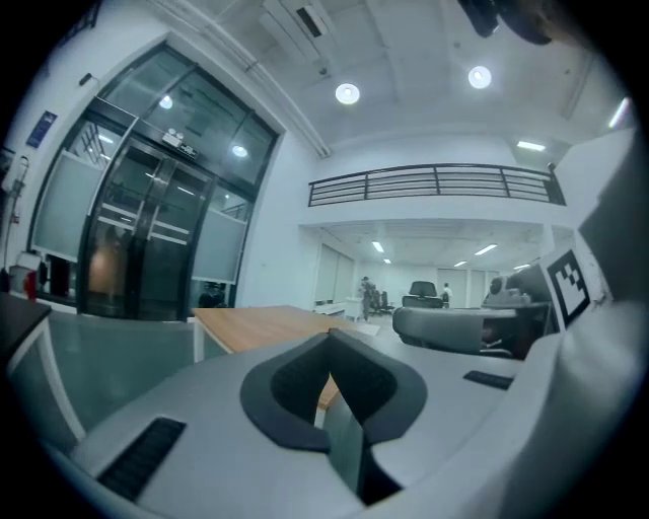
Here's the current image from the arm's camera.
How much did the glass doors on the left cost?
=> I can't tell what the glass doors cost from a photo.
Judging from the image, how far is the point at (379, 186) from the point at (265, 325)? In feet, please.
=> 10.7
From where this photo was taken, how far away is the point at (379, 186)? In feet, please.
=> 9.8
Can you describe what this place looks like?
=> It is a bright, mostly white indoor space that looks like an office or lab, with a high ceiling and round and rectangular lights. Tall dark-framed glass doors stand on the left, and a railed upper level runs above an open area with chairs and a few people in the background. A grey and black gripper fills the foreground, with a wood-topped table just beyond it.
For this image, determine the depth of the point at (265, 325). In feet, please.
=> 2.7
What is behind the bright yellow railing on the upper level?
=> The railing on the upper level is dark, not bright yellow, and a plain white wall is behind it.
